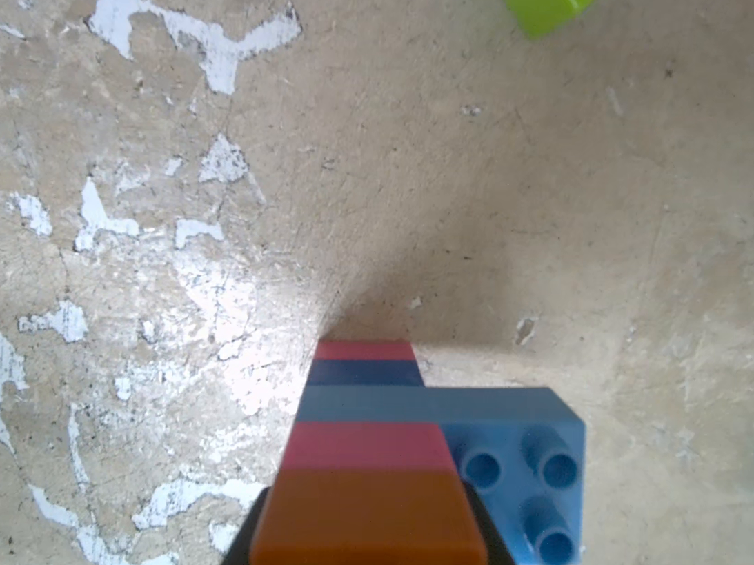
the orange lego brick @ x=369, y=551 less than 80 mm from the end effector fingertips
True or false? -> True.
